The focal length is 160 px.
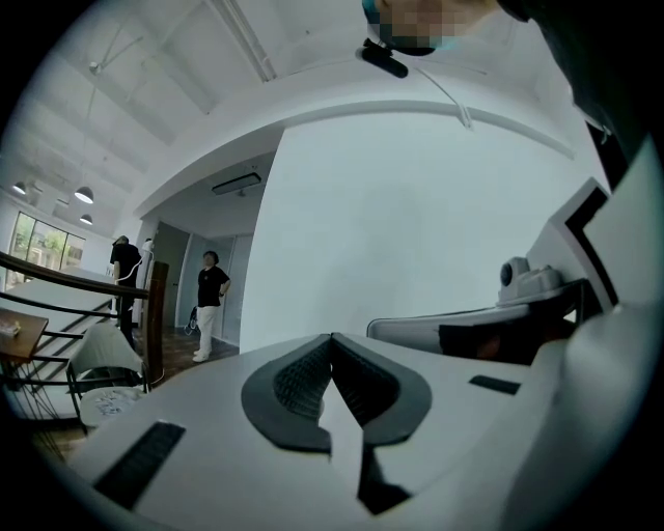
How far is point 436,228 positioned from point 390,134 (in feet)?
1.62

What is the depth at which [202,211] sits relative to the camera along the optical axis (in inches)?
128.13

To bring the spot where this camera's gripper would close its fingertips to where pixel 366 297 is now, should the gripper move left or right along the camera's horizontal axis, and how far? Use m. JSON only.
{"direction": "right", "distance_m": 0.097}

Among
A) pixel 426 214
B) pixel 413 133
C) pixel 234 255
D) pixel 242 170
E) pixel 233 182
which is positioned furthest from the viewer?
pixel 234 255

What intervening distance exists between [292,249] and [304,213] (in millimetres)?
144

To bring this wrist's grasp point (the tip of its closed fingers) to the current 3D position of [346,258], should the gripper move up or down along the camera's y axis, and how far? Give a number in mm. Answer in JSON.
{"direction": "up", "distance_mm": 62}

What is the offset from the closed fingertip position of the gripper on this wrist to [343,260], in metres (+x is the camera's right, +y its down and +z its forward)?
(0.035, -0.056, 0.366)

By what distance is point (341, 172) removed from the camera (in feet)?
1.85

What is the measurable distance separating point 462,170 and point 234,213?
404.8 cm

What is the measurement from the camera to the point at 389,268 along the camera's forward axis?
1.432ft

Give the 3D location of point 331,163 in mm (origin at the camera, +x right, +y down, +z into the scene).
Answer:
(7, -410, 590)

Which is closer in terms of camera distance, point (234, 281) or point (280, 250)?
point (280, 250)

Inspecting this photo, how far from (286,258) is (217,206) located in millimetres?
4321

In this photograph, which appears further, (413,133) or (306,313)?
(413,133)

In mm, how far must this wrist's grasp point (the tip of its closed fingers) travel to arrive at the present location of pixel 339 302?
346

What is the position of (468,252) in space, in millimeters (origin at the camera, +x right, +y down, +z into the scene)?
(421, -27, 385)

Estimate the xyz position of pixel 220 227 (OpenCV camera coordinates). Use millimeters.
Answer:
(-2682, -833, 3349)

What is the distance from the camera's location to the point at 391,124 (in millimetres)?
579

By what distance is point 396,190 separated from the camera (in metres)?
0.49

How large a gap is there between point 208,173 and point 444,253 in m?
1.79

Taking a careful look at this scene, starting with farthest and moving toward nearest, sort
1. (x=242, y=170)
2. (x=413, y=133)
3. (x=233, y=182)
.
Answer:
(x=242, y=170) > (x=233, y=182) > (x=413, y=133)

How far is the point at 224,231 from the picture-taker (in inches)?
129.32

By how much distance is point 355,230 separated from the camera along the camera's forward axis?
0.49m

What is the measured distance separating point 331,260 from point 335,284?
7.6cm

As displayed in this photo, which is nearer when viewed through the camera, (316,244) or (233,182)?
(316,244)

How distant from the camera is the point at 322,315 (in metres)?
0.45

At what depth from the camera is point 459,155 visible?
0.46 metres
